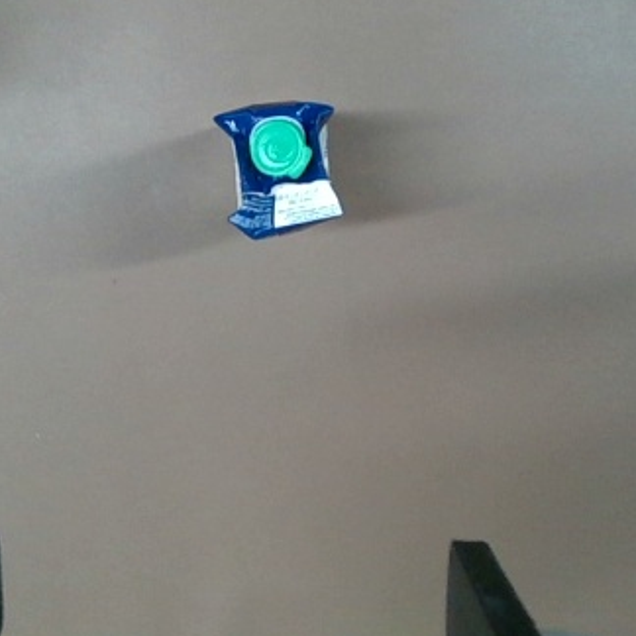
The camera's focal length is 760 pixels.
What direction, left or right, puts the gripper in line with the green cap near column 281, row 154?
Right
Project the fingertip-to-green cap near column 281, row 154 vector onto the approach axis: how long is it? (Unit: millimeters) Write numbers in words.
Two hundred sixty-eight millimetres
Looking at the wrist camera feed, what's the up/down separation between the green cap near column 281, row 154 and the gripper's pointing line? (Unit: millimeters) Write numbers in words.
One hundred seventeen millimetres up
